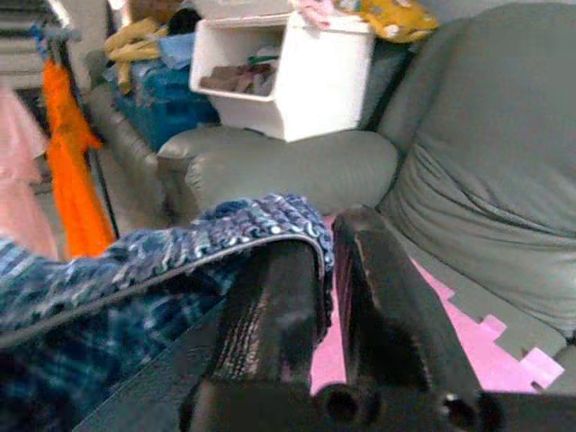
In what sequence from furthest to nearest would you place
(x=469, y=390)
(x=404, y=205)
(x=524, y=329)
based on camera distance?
(x=404, y=205)
(x=524, y=329)
(x=469, y=390)

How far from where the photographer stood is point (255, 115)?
89.7cm

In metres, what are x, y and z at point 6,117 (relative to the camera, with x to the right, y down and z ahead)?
(-0.533, -0.175, 0.687)

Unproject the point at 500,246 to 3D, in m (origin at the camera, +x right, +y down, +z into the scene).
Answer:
(0.428, 0.072, 0.738)

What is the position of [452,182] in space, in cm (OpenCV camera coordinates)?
(35.8, -6.2, 80.2)

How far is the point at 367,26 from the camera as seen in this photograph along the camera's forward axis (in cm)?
91.4

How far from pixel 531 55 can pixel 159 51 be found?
90.7 centimetres

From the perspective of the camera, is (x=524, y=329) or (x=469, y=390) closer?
(x=469, y=390)

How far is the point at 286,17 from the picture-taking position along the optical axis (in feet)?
2.558

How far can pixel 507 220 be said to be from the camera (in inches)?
28.86

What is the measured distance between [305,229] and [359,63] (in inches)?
38.23

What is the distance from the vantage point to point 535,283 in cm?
70.4

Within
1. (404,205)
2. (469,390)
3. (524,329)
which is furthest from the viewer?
(404,205)

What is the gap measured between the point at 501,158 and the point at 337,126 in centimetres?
40.8

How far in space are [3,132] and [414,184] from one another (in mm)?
857

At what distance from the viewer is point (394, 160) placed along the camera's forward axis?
0.952 meters

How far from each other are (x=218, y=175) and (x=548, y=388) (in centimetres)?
68.6

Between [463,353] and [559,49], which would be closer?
[463,353]

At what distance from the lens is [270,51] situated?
990 mm

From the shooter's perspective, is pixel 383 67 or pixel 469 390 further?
pixel 383 67

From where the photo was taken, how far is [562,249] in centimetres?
69.0

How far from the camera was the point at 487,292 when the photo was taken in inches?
29.16

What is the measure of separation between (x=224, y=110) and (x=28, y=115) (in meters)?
0.429
